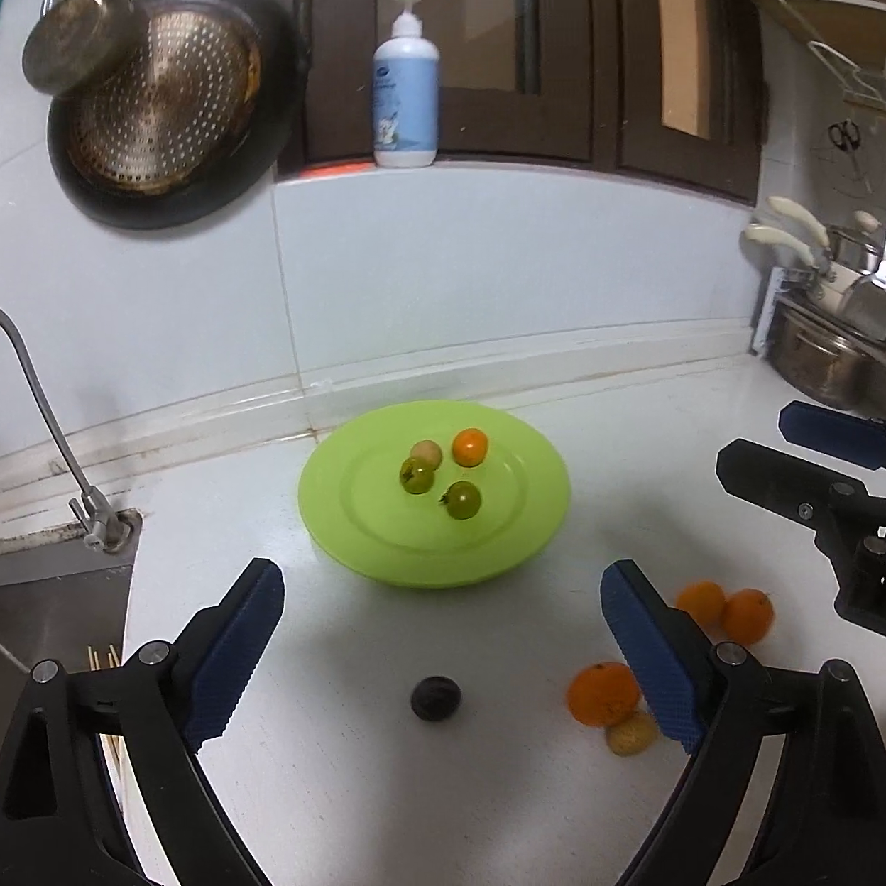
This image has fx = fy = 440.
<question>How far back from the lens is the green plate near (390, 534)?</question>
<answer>32.0 centimeters</answer>
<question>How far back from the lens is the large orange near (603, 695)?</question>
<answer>18.8 centimeters</answer>
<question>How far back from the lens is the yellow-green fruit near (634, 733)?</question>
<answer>17.7 centimeters</answer>
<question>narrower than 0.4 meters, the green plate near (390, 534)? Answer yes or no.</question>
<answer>Yes</answer>
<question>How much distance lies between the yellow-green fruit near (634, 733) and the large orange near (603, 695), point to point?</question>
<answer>3.2 centimeters</answer>
